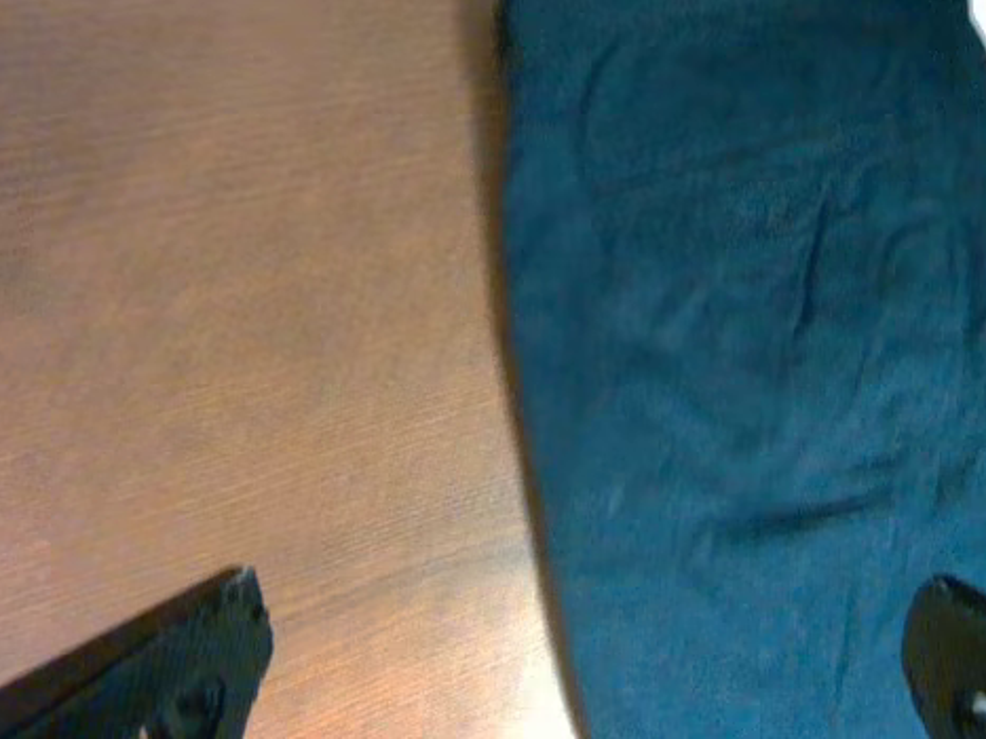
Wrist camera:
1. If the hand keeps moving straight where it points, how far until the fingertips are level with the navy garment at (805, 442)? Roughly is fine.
20 centimetres
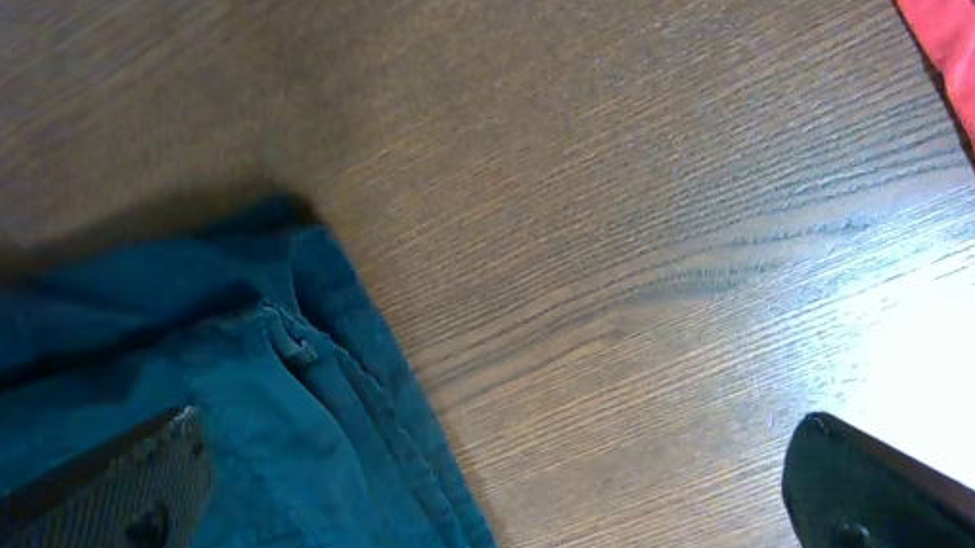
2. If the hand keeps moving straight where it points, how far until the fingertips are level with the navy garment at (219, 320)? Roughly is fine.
14 centimetres
